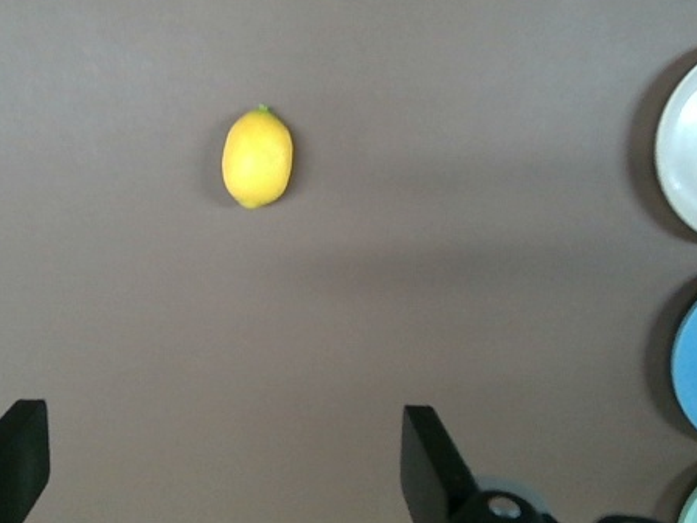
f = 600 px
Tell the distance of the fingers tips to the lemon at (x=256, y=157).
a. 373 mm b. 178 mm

a

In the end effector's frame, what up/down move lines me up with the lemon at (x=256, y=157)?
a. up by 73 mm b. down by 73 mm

a

